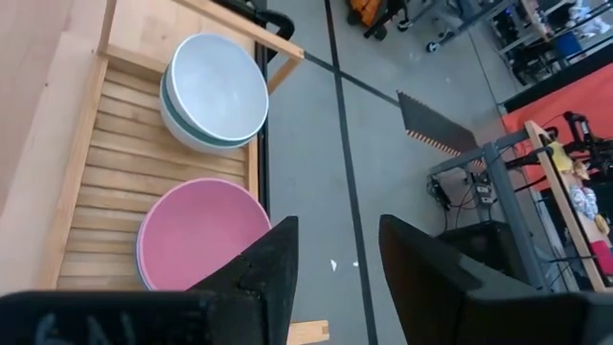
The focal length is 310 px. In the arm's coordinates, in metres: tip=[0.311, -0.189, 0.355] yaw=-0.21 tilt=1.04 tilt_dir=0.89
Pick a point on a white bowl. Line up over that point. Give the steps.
White bowl: at (215, 86)
Going straight down, the gripper lands at: (130, 309)
Error right in the picture ~ 0.018 m
Error up in the picture ~ 0.289 m
Picture right, in the arm's axes = (cos(yaw), sin(yaw)) = (cos(-0.21), sin(-0.21)) = (0.978, -0.208)
Picture up, in the arm's axes = (-sin(yaw), cos(yaw)) = (0.208, 0.978)
Move = error right * picture right + error up * picture up = 0.018 * (0.978, -0.208) + 0.289 * (0.208, 0.978) = (0.078, 0.279) m
Target = tip + move = (0.311, -0.189) + (0.078, 0.279) = (0.389, 0.090) m
Length of the move = sqrt(0.078**2 + 0.279**2) = 0.290 m
Lined up before the move (within 0.02 m)? 0.290 >= 0.02, so no
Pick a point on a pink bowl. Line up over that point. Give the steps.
Pink bowl: at (205, 221)
Going straight down, the gripper lands at: (130, 309)
Error right in the picture ~ 0.044 m
Error up in the picture ~ 0.095 m
Picture right, in the arm's axes = (cos(yaw), sin(yaw)) = (cos(-0.21), sin(-0.21)) = (0.978, -0.208)
Picture up, in the arm's axes = (-sin(yaw), cos(yaw)) = (0.208, 0.978)
Move = error right * picture right + error up * picture up = 0.044 * (0.978, -0.208) + 0.095 * (0.208, 0.978) = (0.063, 0.084) m
Target = tip + move = (0.311, -0.189) + (0.063, 0.084) = (0.374, -0.105) m
Length of the move = sqrt(0.063**2 + 0.084**2) = 0.105 m
Lined up before the move (within 0.02 m)? 0.105 >= 0.02, so no
